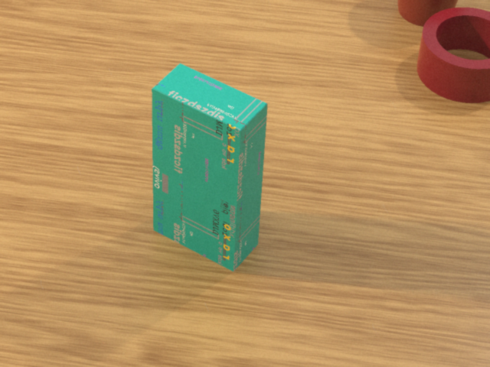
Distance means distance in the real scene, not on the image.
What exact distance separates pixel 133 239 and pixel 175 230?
0.04 metres

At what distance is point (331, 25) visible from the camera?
5.086 ft

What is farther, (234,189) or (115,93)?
(115,93)

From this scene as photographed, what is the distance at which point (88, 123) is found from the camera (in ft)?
4.66

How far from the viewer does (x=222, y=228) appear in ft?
4.11

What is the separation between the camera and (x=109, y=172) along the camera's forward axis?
1370 millimetres

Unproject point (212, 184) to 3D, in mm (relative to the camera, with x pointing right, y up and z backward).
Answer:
(-29, -1, -1220)

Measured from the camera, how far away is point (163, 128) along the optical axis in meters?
1.21

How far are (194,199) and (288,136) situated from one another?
7.93 inches

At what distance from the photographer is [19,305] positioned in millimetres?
1244

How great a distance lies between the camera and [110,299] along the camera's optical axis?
1.25 metres

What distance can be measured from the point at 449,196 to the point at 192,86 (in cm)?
31.9

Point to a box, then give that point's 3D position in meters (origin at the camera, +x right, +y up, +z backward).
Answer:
(207, 165), at (-0.033, 0.016, -1.208)

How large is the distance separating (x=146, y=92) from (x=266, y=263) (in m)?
0.27

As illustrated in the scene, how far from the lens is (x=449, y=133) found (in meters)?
1.43

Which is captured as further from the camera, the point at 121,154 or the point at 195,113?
the point at 121,154

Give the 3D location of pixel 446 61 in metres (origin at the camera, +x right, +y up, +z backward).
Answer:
(0.212, 0.128, -1.438)

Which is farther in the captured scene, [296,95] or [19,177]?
[296,95]
